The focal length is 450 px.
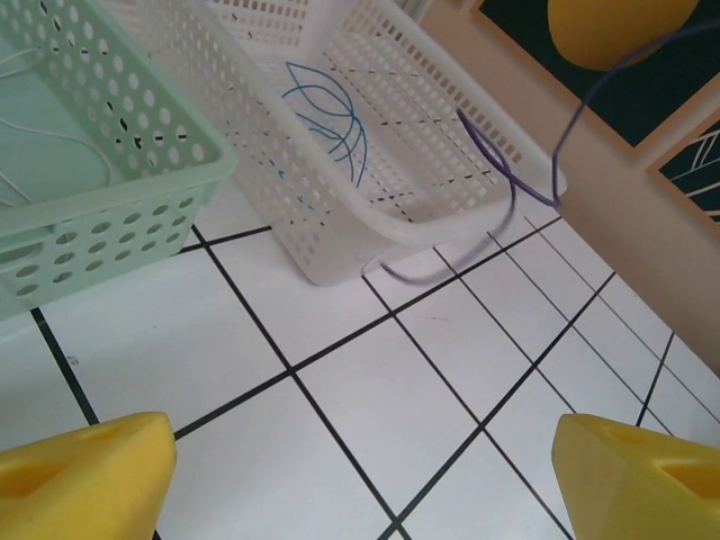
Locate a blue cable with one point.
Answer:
[352,115]

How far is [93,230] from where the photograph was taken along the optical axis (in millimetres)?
196

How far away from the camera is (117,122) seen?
266mm

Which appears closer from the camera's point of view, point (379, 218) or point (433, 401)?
point (379, 218)

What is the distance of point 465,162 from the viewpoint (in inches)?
17.04

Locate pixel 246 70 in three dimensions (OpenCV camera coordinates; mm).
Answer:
(-60, -109, 238)

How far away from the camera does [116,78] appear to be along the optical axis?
0.25 meters

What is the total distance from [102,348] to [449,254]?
0.972 ft

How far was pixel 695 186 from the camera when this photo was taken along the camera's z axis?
1.815 feet

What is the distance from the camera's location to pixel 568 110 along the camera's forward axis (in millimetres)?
624

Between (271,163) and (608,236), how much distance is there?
0.54 m

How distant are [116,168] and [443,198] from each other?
0.955 feet

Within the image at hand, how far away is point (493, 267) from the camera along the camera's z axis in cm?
44.3

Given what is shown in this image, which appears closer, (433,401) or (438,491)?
(438,491)

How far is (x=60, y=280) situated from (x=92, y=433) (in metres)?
0.16

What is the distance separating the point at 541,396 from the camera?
1.173 ft

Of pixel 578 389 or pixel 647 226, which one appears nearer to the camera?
pixel 578 389

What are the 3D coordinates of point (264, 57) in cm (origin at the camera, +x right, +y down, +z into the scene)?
(-9.8, -22.7, 46.7)
